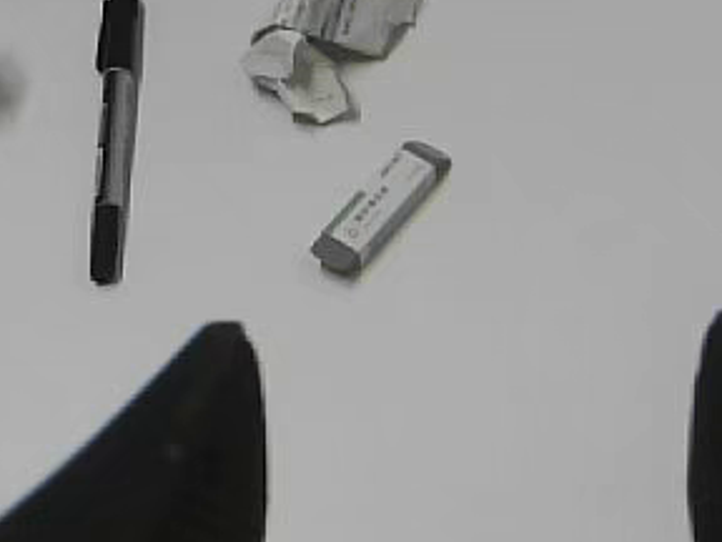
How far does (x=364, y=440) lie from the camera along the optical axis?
0.380 m

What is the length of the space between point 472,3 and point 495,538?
222 millimetres

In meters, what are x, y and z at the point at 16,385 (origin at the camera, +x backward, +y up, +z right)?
(-0.402, -0.034, -0.106)

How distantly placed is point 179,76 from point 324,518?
0.616 feet

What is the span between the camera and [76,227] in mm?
435

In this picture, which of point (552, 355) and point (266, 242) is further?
point (266, 242)

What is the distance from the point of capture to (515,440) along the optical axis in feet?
1.234

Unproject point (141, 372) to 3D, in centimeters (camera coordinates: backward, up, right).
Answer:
(-40.0, -3.1, -6.8)

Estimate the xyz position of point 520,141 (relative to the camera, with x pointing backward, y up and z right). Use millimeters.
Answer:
(-442, 47, 58)

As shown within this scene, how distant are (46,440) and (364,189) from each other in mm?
126

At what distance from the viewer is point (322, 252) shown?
41.2 centimetres

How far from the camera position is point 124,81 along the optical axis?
463mm

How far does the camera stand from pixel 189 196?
0.439 metres

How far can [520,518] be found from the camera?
1.189 ft

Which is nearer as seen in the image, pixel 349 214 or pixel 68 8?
pixel 349 214

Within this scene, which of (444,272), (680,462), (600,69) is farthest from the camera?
(600,69)

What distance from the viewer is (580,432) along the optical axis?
0.376m

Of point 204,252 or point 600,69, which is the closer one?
point 204,252

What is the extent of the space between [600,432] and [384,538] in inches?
2.82

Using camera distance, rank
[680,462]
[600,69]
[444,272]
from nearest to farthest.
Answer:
[680,462] → [444,272] → [600,69]

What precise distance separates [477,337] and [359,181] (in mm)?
77

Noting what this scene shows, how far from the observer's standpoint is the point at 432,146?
444 mm

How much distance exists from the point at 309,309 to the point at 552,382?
83 millimetres
